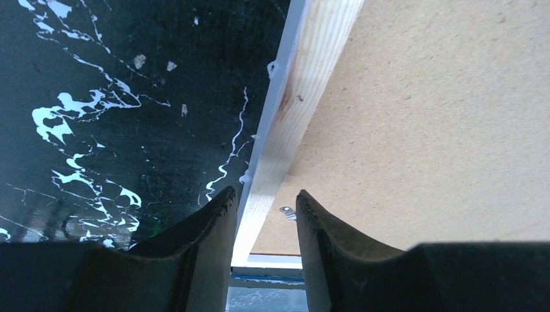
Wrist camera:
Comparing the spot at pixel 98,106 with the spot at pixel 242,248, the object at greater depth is the spot at pixel 242,248.
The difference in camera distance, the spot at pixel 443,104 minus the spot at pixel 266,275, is -27.0 centimeters.
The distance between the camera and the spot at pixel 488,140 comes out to 13.5 centimeters.
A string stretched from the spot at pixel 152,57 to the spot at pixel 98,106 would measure 4.2 centimeters.
